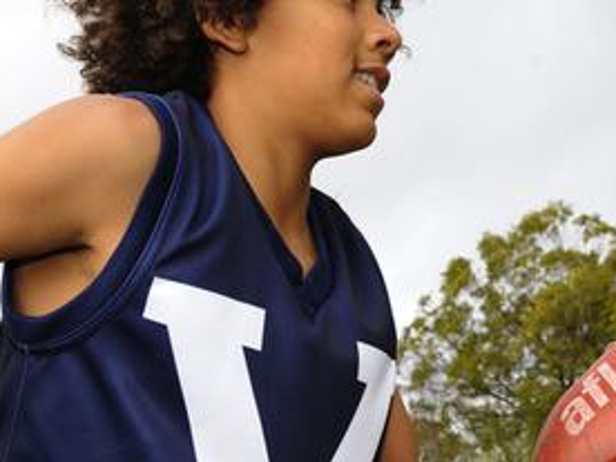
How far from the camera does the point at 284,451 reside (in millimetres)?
2063

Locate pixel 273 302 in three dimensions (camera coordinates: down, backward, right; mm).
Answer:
(123, -2106, -60)

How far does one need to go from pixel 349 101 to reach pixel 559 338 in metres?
20.1

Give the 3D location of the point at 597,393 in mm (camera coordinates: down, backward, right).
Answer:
(356, -2691, 633)

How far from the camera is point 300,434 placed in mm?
2100

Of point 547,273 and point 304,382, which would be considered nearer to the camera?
point 304,382

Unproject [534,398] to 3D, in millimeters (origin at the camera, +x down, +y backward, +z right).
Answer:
(2985, -21910, 4042)

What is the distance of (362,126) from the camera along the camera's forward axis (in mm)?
2316

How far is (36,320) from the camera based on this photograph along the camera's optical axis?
191cm

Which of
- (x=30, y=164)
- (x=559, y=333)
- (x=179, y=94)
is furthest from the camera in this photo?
(x=559, y=333)

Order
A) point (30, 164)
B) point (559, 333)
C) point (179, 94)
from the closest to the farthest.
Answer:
point (30, 164) < point (179, 94) < point (559, 333)

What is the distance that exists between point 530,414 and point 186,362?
20.6m

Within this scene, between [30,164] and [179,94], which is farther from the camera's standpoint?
[179,94]

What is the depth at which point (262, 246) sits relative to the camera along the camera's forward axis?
7.08ft

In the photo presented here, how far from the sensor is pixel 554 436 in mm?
2745

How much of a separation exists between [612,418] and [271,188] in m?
0.91

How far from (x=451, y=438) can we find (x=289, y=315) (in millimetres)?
21408

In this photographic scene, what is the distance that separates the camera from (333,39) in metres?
2.30

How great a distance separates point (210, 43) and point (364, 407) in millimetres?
805

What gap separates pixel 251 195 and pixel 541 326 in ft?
65.9

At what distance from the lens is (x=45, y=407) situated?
191 cm

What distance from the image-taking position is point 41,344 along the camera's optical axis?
1.91 metres

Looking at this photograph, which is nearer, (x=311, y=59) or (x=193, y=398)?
(x=193, y=398)
